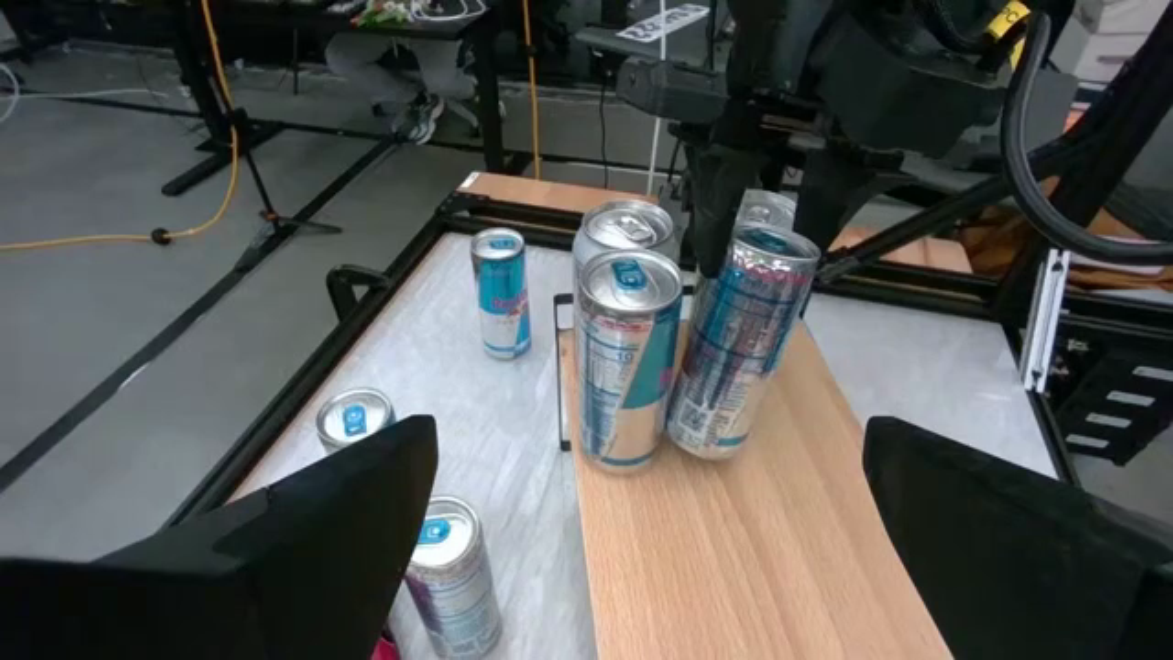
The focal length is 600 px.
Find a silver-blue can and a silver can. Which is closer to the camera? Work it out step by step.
Silver-blue can: at (499, 244), depth ≈ 57.6 cm
Silver can: at (746, 305), depth ≈ 29.6 cm
Depths: 29.6 < 57.6
Closer to the camera: silver can
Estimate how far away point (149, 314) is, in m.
1.971
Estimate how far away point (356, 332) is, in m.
0.669
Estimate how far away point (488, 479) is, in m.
0.538
